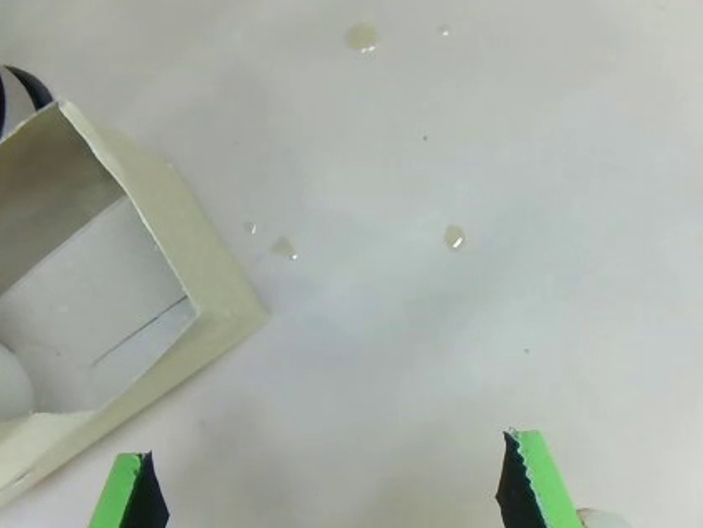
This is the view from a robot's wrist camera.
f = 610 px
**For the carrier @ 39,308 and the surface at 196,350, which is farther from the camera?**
carrier @ 39,308

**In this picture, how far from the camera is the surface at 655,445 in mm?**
222

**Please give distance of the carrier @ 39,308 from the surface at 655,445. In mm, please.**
278

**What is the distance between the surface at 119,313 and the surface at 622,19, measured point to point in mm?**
262

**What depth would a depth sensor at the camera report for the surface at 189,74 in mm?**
260

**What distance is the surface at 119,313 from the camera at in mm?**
250

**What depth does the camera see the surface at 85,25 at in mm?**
270

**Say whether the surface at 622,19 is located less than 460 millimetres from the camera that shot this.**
yes

